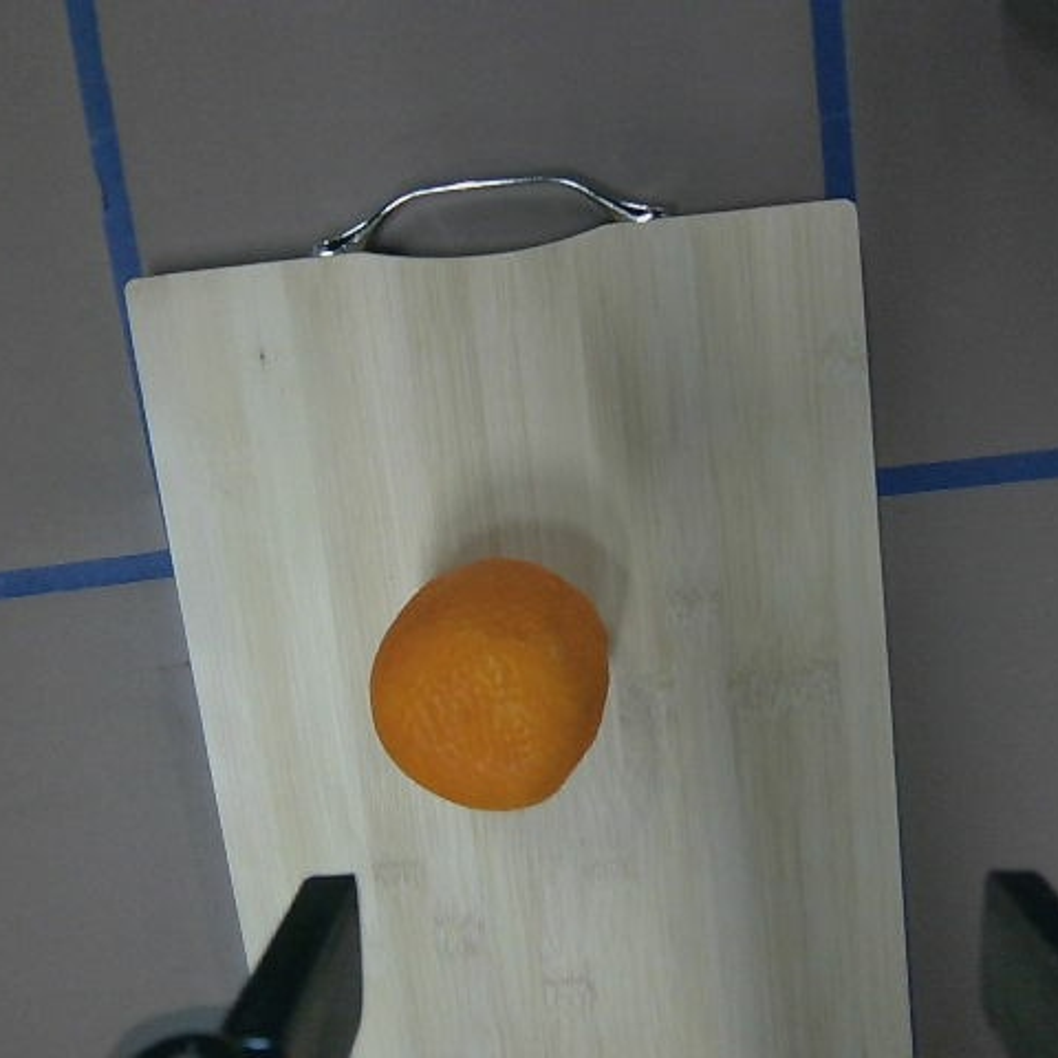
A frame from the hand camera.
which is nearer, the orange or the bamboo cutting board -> the orange
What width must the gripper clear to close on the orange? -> about 0.067 m
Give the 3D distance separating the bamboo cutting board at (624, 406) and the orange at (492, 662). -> about 0.105 m
